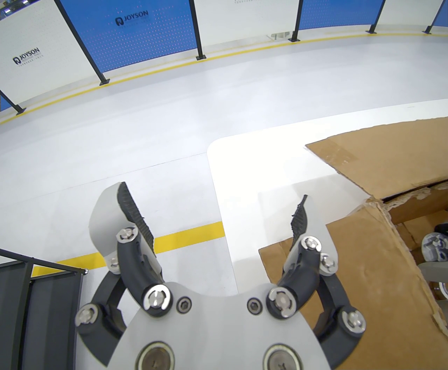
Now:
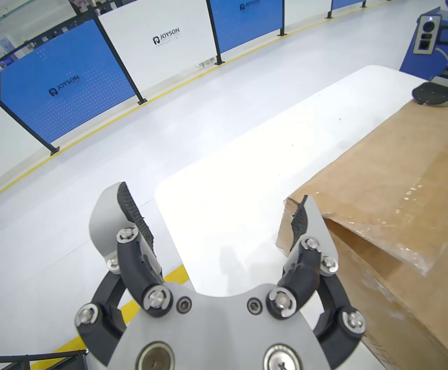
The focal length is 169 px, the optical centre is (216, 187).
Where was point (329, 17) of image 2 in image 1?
[427, 32]
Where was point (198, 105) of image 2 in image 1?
[257, 78]
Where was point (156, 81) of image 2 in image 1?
[221, 39]
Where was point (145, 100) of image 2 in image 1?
[204, 56]
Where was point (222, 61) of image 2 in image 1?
[297, 39]
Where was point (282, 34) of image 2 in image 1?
[371, 31]
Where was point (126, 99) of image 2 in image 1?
[184, 50]
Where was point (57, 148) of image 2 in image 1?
[107, 79]
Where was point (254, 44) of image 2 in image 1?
[339, 32]
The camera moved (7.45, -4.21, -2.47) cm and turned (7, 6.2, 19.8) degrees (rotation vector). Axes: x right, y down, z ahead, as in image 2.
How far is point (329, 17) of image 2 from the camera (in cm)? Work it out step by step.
Same point in image 1: (427, 32)
Lens distortion: too large to triangulate
Estimated depth ≈ 298.4 cm
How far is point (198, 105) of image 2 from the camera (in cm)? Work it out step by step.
Same point in image 1: (257, 78)
Lens distortion: small
Without the rotation = (257, 78) rotated by (-7, -6.2, -19.8) degrees = (204, 102)
Disparity in x = 204 - 198 = 6 px, too small to triangulate
Estimated depth ≈ 200.0 cm
